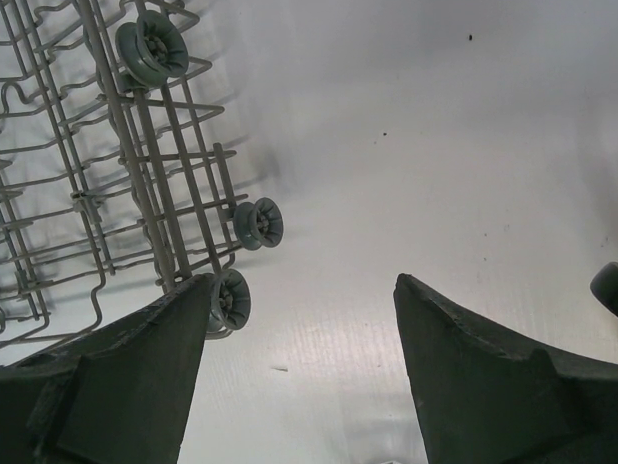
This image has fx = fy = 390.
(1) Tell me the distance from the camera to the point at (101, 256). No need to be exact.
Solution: It's roughly 13 inches from the lens.
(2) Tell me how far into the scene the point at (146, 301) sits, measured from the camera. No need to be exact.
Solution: Maybe 13 inches.
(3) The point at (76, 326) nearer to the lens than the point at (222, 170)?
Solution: no
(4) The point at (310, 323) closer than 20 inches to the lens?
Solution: yes
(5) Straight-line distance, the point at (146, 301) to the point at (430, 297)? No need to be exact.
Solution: Estimated: 11 inches.
